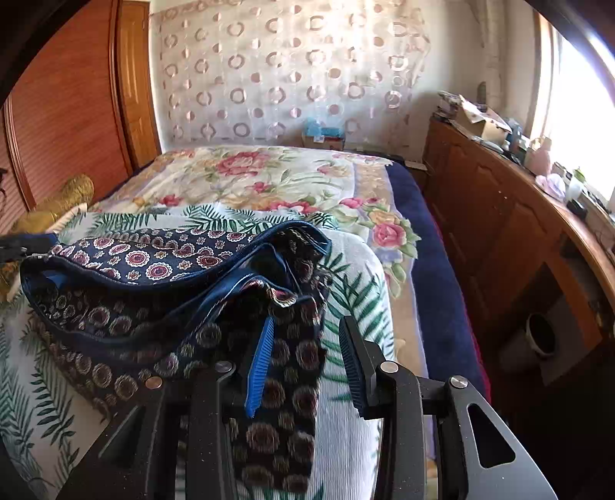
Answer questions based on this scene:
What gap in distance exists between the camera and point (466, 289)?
1.065m

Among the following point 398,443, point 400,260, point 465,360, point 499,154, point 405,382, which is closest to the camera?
point 398,443

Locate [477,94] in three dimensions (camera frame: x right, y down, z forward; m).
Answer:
(1.280, -1.272, 1.109)

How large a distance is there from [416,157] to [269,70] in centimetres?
132.1

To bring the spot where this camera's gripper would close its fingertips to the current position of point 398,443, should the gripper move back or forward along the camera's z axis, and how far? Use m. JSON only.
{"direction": "back", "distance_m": 0.085}

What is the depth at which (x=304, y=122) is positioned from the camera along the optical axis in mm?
1590

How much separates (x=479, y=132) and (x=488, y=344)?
3.625 feet

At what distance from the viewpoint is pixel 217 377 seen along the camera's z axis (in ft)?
0.230

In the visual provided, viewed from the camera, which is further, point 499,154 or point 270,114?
point 270,114

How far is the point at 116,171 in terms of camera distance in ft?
2.857

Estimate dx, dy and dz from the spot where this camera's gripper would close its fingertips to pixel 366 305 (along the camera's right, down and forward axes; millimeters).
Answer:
(54, 4, 89)

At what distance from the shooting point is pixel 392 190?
93.0 centimetres

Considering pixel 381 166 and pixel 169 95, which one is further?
pixel 169 95

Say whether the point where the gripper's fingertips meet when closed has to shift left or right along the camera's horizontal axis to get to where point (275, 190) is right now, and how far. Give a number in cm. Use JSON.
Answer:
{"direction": "left", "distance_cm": 12.7}

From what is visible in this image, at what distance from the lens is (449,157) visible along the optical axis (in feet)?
3.997

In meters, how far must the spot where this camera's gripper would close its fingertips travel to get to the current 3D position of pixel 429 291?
0.527

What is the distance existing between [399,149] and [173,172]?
1.587 m

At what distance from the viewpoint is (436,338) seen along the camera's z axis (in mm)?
451

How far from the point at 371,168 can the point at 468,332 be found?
0.876 m

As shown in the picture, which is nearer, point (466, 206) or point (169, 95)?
point (466, 206)

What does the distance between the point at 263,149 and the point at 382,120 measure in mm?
956

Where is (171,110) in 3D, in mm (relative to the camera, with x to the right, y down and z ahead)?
(-1176, -1299, 1473)

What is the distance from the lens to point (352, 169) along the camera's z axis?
1.045m

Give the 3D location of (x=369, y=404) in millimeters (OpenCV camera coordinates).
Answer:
(19, 45, 64)

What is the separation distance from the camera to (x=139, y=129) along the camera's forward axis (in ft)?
4.406

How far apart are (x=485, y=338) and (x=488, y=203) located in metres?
0.643

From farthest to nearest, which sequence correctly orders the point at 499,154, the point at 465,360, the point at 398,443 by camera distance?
the point at 499,154 → the point at 465,360 → the point at 398,443
